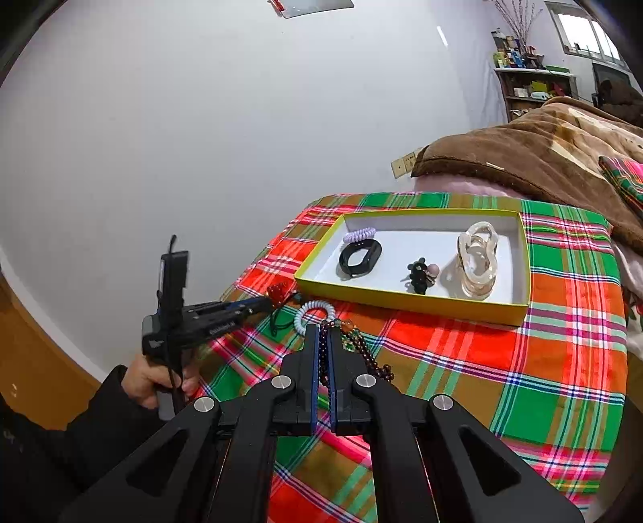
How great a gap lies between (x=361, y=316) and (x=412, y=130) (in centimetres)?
123.6

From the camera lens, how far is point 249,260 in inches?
41.43

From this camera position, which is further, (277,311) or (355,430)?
(277,311)

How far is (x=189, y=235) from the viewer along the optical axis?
0.887 metres

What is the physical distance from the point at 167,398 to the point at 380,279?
311 mm

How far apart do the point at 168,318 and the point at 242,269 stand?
2.798 feet

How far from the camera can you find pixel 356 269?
31.5cm

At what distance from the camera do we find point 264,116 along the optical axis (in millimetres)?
815

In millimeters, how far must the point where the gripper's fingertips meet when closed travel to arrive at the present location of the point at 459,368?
141

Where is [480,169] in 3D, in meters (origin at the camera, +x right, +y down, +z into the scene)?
(0.308, -0.192, 0.372)

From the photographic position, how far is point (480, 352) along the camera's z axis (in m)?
0.179

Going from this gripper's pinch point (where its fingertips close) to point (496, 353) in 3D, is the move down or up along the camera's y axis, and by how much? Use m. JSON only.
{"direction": "down", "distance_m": 0.037}

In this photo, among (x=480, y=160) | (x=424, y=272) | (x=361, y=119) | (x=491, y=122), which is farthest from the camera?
(x=491, y=122)

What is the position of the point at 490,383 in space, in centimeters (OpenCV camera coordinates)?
(14.3, 9.5, 15.5)

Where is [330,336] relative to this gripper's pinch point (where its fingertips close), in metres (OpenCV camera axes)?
(0.004, -0.006, -0.018)

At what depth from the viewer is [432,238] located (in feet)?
1.034

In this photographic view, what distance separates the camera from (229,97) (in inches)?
28.49

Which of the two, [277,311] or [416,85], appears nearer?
[277,311]

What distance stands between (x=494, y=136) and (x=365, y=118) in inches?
28.38

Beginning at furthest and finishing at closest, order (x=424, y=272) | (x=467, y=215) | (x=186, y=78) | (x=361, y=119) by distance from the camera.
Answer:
(x=361, y=119) > (x=186, y=78) > (x=467, y=215) > (x=424, y=272)

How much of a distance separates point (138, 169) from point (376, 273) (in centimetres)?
92.1

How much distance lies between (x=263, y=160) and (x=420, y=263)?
833 mm

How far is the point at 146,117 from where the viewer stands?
61.0cm

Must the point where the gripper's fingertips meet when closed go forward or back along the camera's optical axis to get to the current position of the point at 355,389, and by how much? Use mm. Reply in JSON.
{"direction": "back", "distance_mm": 55}

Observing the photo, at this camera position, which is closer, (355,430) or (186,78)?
(355,430)

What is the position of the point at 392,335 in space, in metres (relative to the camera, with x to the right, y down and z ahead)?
(0.074, 0.066, 0.237)

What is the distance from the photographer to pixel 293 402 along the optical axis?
0.072 m
